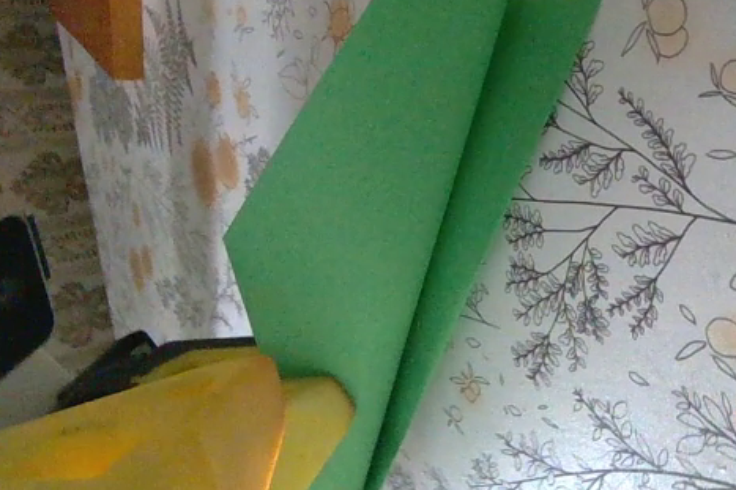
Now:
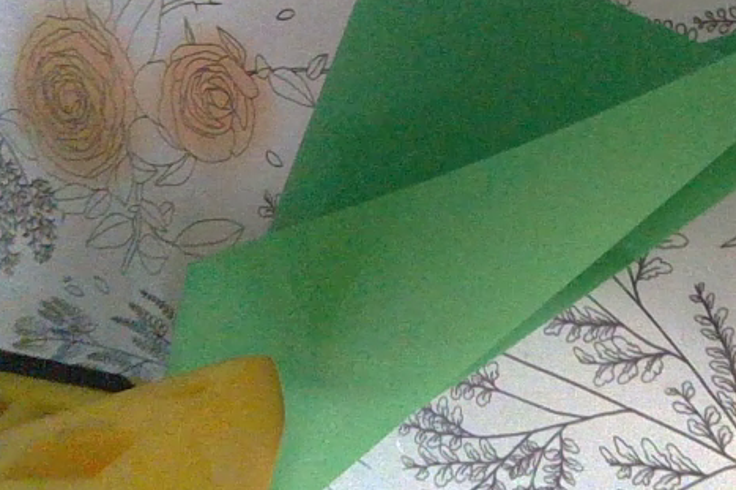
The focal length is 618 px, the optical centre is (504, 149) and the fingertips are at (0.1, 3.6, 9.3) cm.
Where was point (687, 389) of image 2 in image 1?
[643, 172]
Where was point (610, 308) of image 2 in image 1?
[580, 134]
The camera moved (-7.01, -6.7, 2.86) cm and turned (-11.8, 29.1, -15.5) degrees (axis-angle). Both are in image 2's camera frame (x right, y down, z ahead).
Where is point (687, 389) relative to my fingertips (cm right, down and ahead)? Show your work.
In image 1: (643, 172)
Lens distortion: small
Without the rotation = (643, 172) rotated by (11.8, -29.1, 15.5) degrees = (331, 35)
Shift in x = 331 - 687 = -356 px
Pixels from centre = 331 - 504 = -173 px
Depth = (focal length · move right - pixels from centre · move ahead) / shift = (618 · (-7.01) - (-173) · 2.86) / (-356) = (-4332.18 - (-494.78)) / (-356) = -3837.4 / (-356) = 10.8 cm
Right of the camera = (x - centre x) · depth / focal length = (687 - 504) · 10.8 / 618 = 3.2 cm
Down from the camera = (y - centre y) · depth / focal length = (389 - 149) · 10.8 / 618 = 4.2 cm
Offset = (right, down, depth) - fingertips = (3.2, 4.2, 10.8) - (0.1, 3.6, 9.3) = (3.1, 0.6, 1.5) cm
Between the fingers? maybe
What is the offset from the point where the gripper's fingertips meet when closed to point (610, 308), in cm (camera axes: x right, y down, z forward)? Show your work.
In image 1: (580, 134)
Lens distortion: small
Without the rotation = (580, 134) rotated by (11.8, -29.1, 15.5) degrees = (274, -25)
Shift in x = 274 - 610 = -336 px
Pixels from centre = 274 - 504 = -230 px
Depth = (focal length · move right - pixels from centre · move ahead) / shift = (618 · (-7.01) - (-230) · 2.86) / (-336) = (-4332.18 - (-657.8)) / (-336) = -3674.38 / (-336) = 10.9 cm
Right of the camera = (x - centre x) · depth / focal length = (610 - 504) · 10.9 / 618 = 1.9 cm
Down from the camera = (y - centre y) · depth / focal length = (308 - 149) · 10.9 / 618 = 2.8 cm
Offset = (right, down, depth) - fingertips = (1.9, 2.8, 10.9) - (0.1, 3.6, 9.3) = (1.8, -0.8, 1.6) cm
Between the fingers? no
